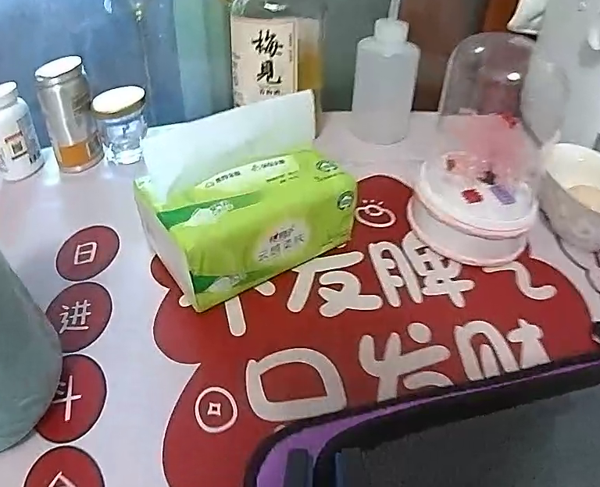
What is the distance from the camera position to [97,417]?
260 millimetres

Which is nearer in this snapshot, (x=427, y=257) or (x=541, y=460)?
(x=541, y=460)

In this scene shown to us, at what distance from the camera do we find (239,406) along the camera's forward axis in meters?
0.270

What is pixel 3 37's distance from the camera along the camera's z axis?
43.5cm

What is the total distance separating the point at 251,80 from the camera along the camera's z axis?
0.436 metres

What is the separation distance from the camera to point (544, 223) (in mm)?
413

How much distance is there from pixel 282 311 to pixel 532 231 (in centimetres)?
24.4

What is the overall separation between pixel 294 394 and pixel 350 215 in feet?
0.461

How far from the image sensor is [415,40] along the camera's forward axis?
0.539 metres

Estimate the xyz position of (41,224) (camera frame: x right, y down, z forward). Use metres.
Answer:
(-0.237, -0.028, 0.400)

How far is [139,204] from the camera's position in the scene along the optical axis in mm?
338

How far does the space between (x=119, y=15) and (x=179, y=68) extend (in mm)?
96

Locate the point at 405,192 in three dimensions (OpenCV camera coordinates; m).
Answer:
(0.095, -0.049, 0.433)

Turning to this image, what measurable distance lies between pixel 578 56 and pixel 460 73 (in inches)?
8.68

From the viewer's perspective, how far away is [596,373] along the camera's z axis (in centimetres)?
16.7

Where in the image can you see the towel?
[575,478]

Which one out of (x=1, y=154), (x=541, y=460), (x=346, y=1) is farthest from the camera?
(x=346, y=1)

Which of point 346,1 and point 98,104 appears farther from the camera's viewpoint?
point 346,1
